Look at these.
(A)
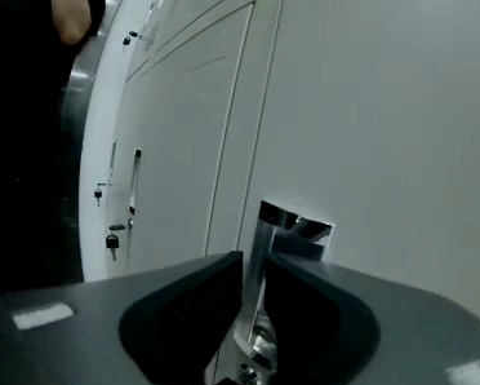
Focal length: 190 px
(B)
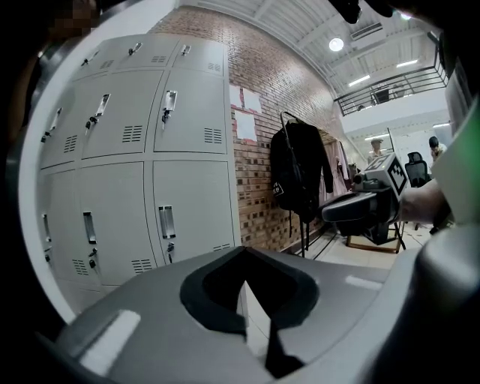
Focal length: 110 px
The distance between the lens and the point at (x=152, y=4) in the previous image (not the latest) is 396 mm.
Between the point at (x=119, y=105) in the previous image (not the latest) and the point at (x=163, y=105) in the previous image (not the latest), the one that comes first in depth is the point at (x=163, y=105) in the previous image (not the latest).
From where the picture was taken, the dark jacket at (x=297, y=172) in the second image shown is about 743 mm away.
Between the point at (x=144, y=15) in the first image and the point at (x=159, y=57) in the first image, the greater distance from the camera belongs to the point at (x=144, y=15) in the first image.
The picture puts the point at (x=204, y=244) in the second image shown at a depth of 368 mm.
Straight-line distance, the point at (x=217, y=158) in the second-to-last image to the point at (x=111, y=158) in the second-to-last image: 503 mm.
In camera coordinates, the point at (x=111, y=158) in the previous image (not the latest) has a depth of 490 mm.
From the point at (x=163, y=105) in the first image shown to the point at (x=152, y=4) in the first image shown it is 507 mm.
